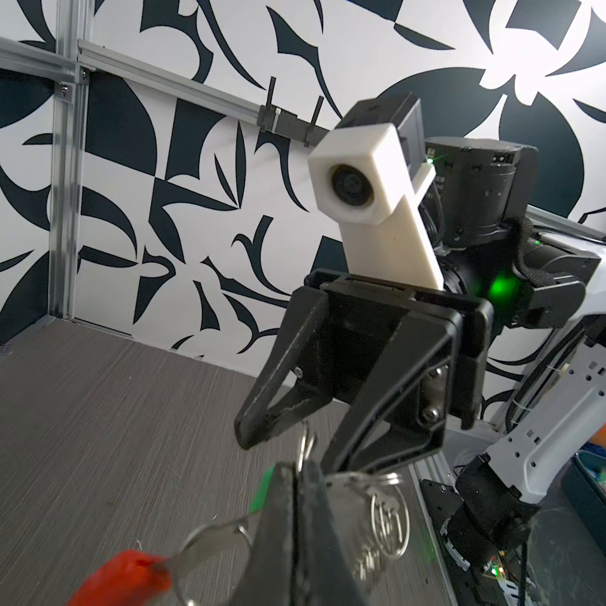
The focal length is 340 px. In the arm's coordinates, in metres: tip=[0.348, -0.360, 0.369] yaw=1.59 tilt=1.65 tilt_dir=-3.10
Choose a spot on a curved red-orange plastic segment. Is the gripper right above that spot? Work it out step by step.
Curved red-orange plastic segment: at (134, 571)
Spot straight below the gripper: (290, 485)
Error right in the picture ≈ -0.036 m
Error up in the picture ≈ -0.007 m
Picture right, in the arm's axes = (cos(yaw), sin(yaw)) = (cos(1.59), sin(1.59)) = (-0.019, 1.000)
Picture up, in the arm's axes = (-sin(yaw), cos(yaw)) = (-1.000, -0.019)
Move = error right × picture right + error up × picture up = -0.036 × (-0.019, 1.000) + (-0.007) × (-1.000, -0.019) = (0.008, -0.036) m
New position = tip + move = (0.348, -0.360) + (0.008, -0.036) = (0.356, -0.396) m
Length of the move = √(0.008² + (-0.036)²) = 0.037 m
Lined up (within 0.02 m)? 0.037 ≥ 0.02, so no
